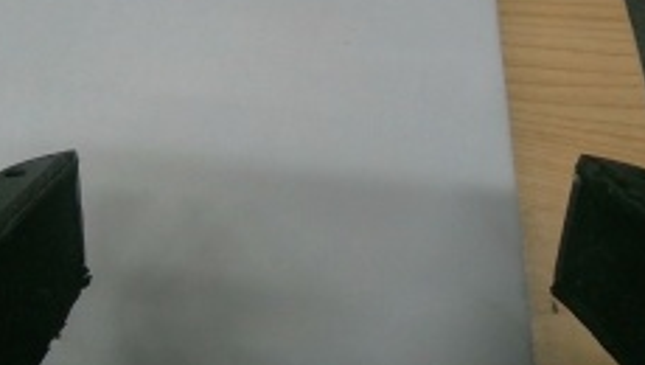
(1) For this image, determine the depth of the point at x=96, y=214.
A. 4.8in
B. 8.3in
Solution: A
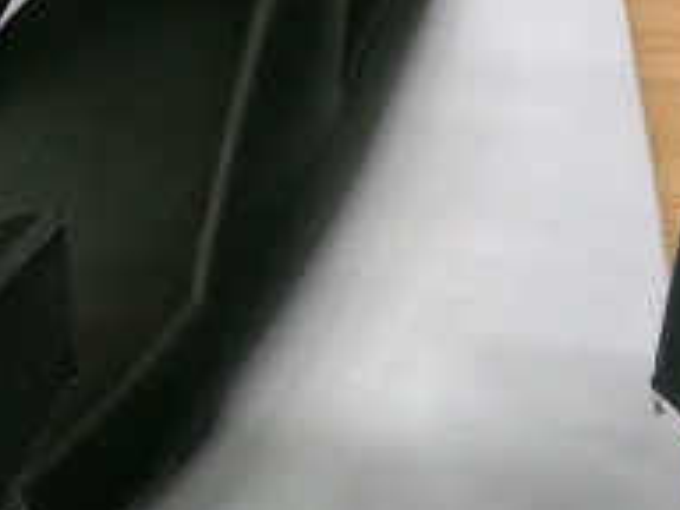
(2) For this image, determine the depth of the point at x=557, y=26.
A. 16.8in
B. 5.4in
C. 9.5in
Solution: C
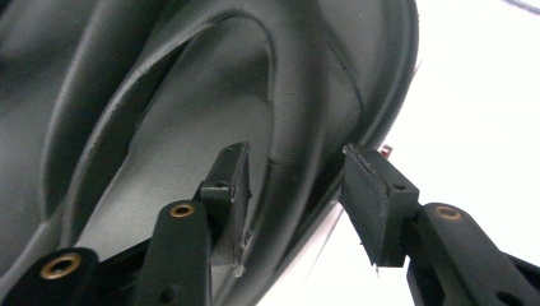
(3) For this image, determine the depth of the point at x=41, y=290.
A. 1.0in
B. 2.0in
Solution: B
